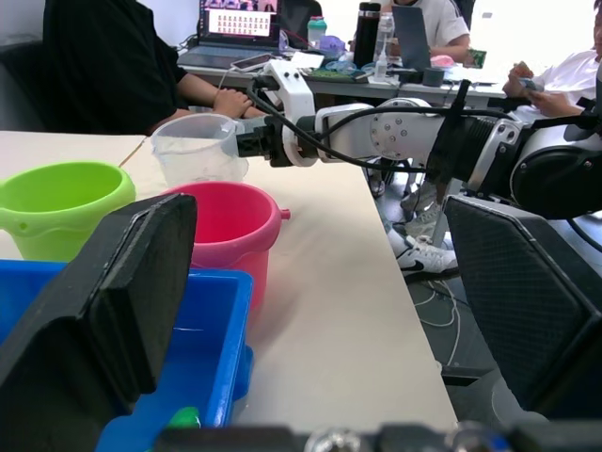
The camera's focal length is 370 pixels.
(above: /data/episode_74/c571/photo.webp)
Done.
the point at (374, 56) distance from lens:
1207mm.
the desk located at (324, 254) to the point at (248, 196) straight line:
116mm.
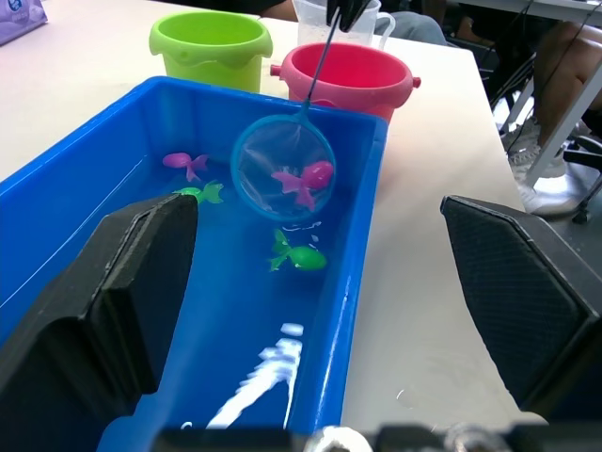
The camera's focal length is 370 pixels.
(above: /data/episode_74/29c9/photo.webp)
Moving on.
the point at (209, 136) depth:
312mm.
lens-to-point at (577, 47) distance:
1040mm.
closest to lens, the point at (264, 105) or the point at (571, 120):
The point at (264, 105).
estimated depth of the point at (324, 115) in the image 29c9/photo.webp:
270mm.
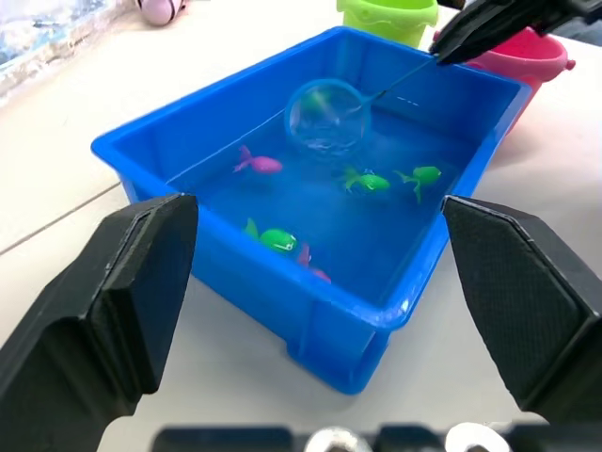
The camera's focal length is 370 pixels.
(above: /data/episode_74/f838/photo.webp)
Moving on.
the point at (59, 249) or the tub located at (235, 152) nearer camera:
The point at (59, 249).
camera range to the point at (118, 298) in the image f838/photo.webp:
58mm.
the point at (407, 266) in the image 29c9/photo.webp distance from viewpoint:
268mm.
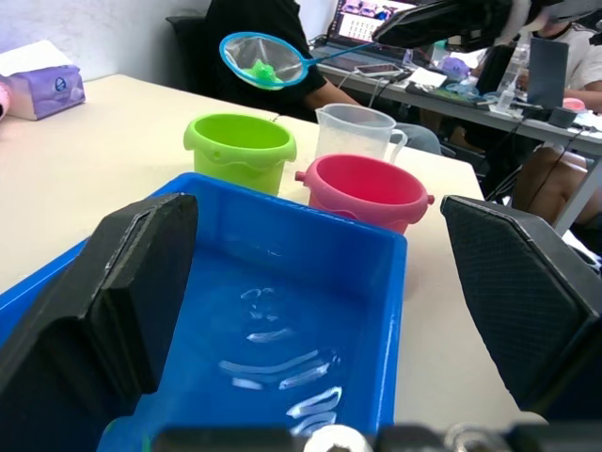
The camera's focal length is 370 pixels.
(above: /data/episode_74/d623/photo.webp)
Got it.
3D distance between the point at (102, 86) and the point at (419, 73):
1081mm.
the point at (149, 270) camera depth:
65mm.
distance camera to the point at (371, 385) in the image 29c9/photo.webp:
205mm.
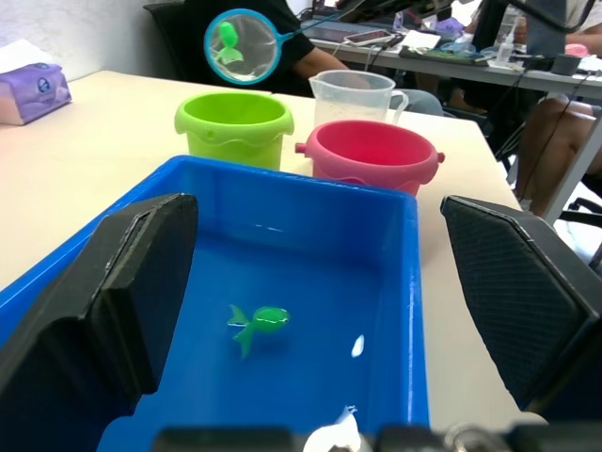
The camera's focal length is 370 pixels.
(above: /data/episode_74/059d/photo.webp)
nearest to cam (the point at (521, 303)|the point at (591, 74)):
The point at (521, 303).
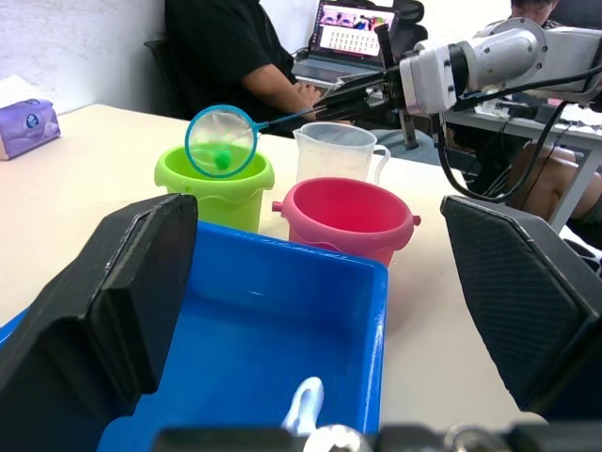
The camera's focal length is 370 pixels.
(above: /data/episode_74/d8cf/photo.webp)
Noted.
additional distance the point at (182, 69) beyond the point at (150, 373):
894mm.
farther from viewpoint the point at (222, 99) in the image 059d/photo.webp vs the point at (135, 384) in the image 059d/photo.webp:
The point at (222, 99) in the image 059d/photo.webp.
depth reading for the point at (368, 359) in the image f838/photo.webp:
183mm.
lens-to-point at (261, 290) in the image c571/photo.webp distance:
328mm.
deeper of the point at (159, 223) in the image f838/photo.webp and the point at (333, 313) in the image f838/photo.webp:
The point at (333, 313) in the image f838/photo.webp.
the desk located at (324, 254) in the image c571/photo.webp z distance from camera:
402mm.
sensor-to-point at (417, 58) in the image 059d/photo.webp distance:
1112mm.
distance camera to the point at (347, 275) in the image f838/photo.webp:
234mm.
